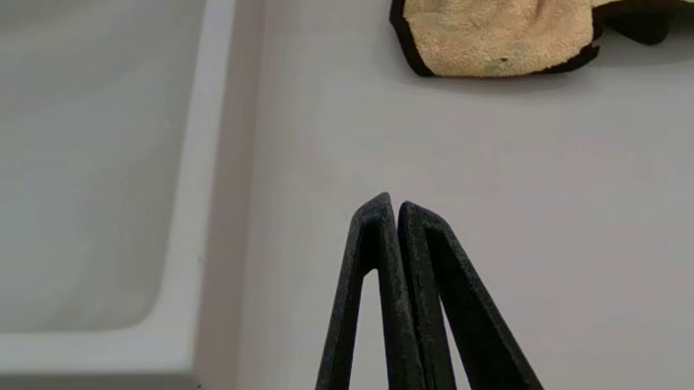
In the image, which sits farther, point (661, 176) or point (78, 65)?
point (78, 65)

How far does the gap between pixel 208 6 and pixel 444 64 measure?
117 mm

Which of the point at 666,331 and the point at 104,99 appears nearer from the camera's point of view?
the point at 666,331

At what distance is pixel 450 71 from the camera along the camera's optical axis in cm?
32.7

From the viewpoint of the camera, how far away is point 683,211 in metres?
0.283

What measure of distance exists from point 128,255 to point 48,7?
21.7cm

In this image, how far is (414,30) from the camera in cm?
33.0

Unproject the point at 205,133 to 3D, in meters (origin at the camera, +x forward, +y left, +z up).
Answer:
(0.260, 0.057, 0.024)

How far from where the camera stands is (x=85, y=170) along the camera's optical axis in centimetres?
35.1

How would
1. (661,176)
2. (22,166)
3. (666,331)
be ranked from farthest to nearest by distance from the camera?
1. (22,166)
2. (661,176)
3. (666,331)

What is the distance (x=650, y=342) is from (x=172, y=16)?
0.309 metres

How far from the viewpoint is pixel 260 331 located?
25.7 centimetres

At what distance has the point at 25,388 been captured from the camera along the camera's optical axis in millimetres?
201

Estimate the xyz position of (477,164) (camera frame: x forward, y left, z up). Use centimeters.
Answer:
(30.4, -6.3, 1.4)

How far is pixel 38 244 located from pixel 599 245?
273 millimetres

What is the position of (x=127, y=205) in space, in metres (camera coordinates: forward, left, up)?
(0.324, 0.111, -0.006)

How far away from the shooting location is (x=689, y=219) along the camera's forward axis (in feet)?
0.920

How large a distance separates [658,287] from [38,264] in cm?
29.0

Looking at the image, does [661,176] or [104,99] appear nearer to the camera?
[661,176]

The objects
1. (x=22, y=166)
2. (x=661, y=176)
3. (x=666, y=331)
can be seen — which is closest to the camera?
(x=666, y=331)

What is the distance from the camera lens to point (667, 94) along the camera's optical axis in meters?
0.325

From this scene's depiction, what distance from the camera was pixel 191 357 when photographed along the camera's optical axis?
199mm

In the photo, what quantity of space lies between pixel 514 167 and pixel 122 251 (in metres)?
0.192
